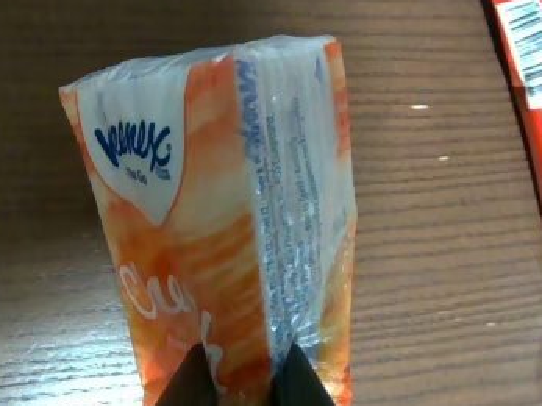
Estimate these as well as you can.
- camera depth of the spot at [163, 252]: 8.7 centimeters
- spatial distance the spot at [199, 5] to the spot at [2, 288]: 8.5 centimeters
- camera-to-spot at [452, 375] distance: 16.8 centimeters
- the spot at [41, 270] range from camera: 12.1 centimeters
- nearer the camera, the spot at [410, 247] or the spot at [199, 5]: the spot at [199, 5]
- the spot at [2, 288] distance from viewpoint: 11.8 centimeters
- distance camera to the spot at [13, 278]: 11.9 centimeters
